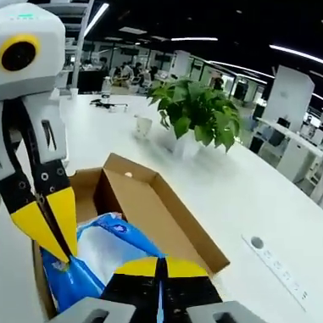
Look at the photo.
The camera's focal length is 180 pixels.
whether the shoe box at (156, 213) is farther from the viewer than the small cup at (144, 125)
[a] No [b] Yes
a

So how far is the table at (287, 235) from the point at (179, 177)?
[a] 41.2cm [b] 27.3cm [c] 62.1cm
a

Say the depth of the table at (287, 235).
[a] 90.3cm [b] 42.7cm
b

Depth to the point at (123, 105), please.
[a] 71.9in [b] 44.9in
b

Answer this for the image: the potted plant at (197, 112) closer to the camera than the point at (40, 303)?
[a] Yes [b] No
b

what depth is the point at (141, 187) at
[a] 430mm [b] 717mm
a

